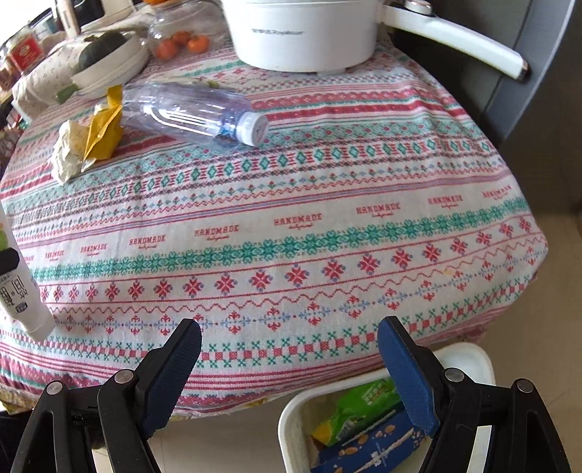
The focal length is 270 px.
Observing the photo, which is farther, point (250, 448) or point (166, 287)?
point (250, 448)

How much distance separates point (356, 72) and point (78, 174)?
409 millimetres

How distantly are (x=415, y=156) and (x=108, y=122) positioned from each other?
0.337m

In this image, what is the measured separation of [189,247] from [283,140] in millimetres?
142

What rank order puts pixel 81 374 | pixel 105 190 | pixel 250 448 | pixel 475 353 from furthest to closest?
pixel 250 448 → pixel 105 190 → pixel 475 353 → pixel 81 374

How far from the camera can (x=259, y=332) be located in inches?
7.61

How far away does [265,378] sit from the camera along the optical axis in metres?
0.179

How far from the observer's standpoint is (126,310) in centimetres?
20.2

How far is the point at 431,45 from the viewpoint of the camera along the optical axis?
410 millimetres

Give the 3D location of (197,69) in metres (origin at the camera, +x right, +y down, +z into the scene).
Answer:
(-0.150, -0.279, 0.348)

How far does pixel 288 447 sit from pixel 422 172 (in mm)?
289

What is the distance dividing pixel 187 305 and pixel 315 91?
0.925ft

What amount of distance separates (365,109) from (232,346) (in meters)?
0.282

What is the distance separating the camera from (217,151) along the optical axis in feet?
0.879

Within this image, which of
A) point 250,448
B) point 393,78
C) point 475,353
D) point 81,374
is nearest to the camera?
point 81,374

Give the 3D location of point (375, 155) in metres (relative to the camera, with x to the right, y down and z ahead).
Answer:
(0.084, -0.089, 0.252)

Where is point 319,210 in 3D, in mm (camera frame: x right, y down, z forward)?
(24, -29, 231)

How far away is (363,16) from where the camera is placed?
23.3 cm

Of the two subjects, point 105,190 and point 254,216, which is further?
point 105,190

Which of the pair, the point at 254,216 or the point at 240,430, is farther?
the point at 240,430

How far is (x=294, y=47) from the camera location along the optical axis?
0.264 m

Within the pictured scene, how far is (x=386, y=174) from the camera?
0.795 feet

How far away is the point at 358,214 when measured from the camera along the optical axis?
0.744 feet
